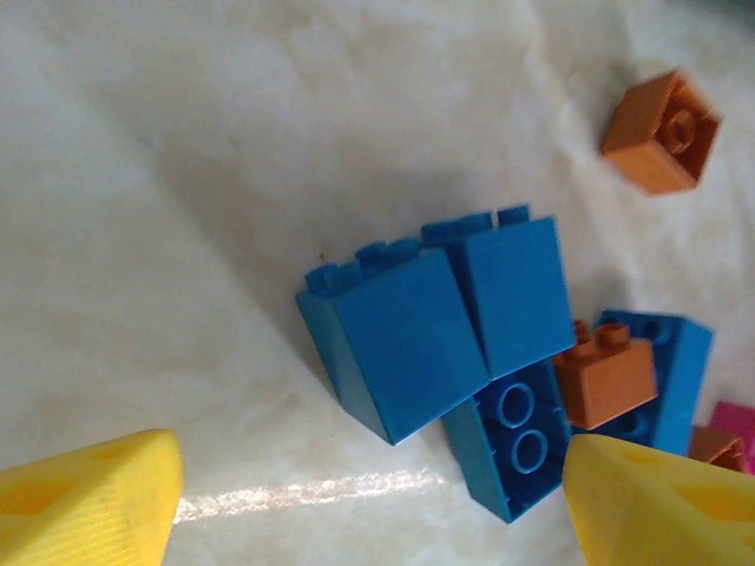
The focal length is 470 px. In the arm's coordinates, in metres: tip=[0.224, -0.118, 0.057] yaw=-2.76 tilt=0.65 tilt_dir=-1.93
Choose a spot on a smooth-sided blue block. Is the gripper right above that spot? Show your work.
Smooth-sided blue block: at (510, 433)
Going straight down, the gripper lands at: (303, 407)
Error right in the picture ≈ 0.058 m
Error up in the picture ≈ -0.009 m
Picture right, in the arm's axes = (cos(yaw), sin(yaw)) = (cos(-2.76), sin(-2.76)) = (-0.928, -0.372)
Picture up, in the arm's axes = (-sin(yaw), cos(yaw)) = (0.372, -0.928)
Move = error right · picture right + error up · picture up = 0.058 · (-0.928, -0.372) + (-0.009) · (0.372, -0.928) = (-0.057, -0.013) m
Goal = tip + move = (0.224, -0.118) + (-0.057, -0.013) = (0.167, -0.131) m
Length of the move = √((-0.057)² + (-0.013)²) = 0.058 m
Lined up (within 0.02 m)? 0.058 ≥ 0.02, so no
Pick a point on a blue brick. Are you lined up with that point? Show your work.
Blue brick: at (507, 264)
Going straight down, the gripper lands at: (303, 407)
Error right in the picture ≈ 0.045 m
Error up in the picture ≈ 0.041 m
Picture right, in the arm's axes = (cos(yaw), sin(yaw)) = (cos(-2.76), sin(-2.76)) = (-0.928, -0.372)
Picture up, in the arm's axes = (-sin(yaw), cos(yaw)) = (0.372, -0.928)
Move = error right · picture right + error up · picture up = 0.045 · (-0.928, -0.372) + 0.041 · (0.372, -0.928) = (-0.027, -0.055) m
Goal = tip + move = (0.224, -0.118) + (-0.027, -0.055) = (0.197, -0.173) m
Length of the move = √((-0.027)² + (-0.055)²) = 0.061 m
Lined up (within 0.02 m)? 0.061 ≥ 0.02, so no
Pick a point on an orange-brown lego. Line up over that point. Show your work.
Orange-brown lego: at (664, 124)
Going straight down, the gripper lands at: (303, 407)
Error right in the picture ≈ 0.125 m
Error up in the picture ≈ 0.094 m
Picture right, in the arm's axes = (cos(yaw), sin(yaw)) = (cos(-2.76), sin(-2.76)) = (-0.928, -0.372)
Picture up, in the arm's axes = (-sin(yaw), cos(yaw)) = (0.372, -0.928)
Move = error right · picture right + error up · picture up = 0.125 · (-0.928, -0.372) + 0.094 · (0.372, -0.928) = (-0.081, -0.134) m
Goal = tip + move = (0.224, -0.118) + (-0.081, -0.134) = (0.143, -0.252) m
Length of the move = √((-0.081)² + (-0.134)²) = 0.157 m
Lined up already (within 0.02 m)? 0.157 ≥ 0.02, so no
